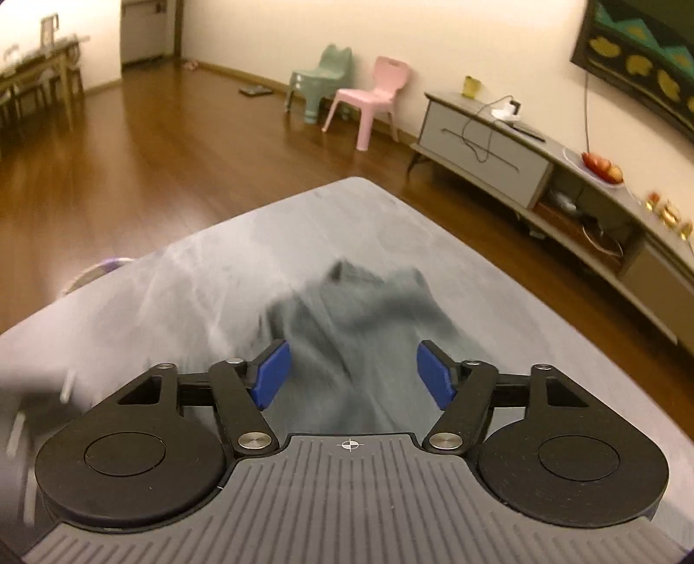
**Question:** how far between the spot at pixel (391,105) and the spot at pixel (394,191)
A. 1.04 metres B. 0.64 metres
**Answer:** B.

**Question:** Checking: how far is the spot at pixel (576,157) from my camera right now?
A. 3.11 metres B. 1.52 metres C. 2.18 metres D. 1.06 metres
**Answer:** D.

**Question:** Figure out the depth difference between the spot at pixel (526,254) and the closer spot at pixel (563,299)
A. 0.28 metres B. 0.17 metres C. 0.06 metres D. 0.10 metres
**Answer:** B.

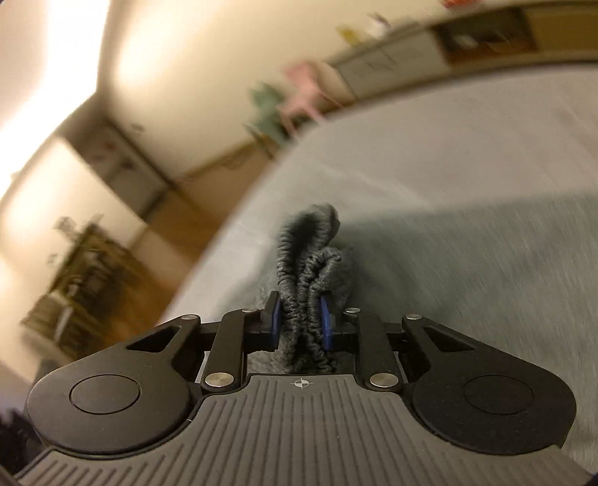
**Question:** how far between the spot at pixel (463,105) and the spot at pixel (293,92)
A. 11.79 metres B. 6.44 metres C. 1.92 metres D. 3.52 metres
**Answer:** C.

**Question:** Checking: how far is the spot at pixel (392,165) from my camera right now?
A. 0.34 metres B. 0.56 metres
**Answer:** A.

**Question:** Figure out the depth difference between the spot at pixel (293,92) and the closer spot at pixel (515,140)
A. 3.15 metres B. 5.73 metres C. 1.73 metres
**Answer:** C.

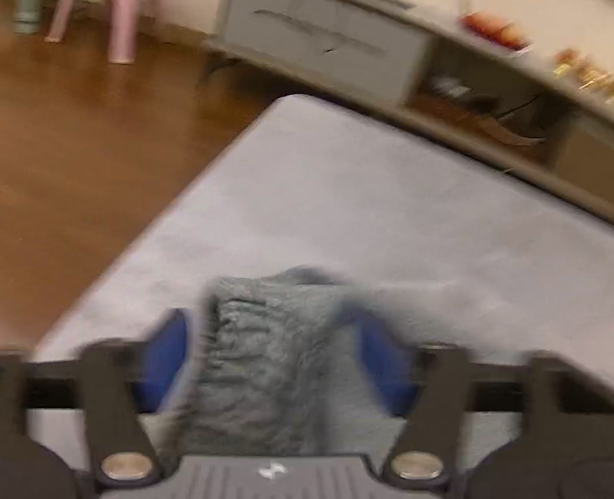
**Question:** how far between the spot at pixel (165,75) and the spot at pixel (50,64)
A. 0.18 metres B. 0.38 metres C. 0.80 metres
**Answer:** B.

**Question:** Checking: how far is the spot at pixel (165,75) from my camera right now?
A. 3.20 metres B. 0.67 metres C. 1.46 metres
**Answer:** C.

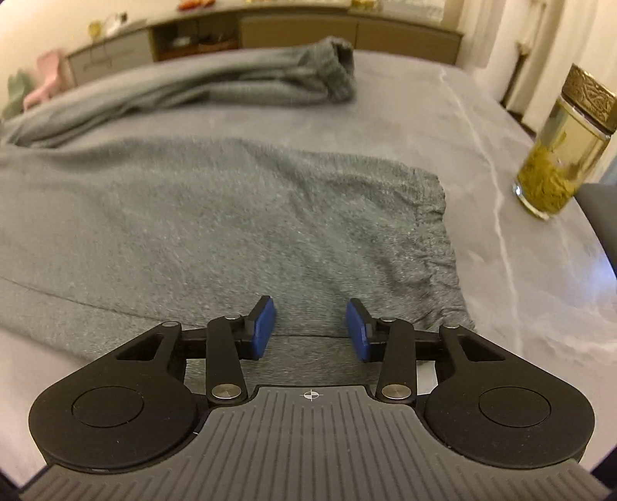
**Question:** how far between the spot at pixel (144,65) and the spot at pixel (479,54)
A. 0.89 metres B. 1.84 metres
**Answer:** B.

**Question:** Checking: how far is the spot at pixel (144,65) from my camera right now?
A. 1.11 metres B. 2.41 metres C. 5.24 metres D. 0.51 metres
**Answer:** A.

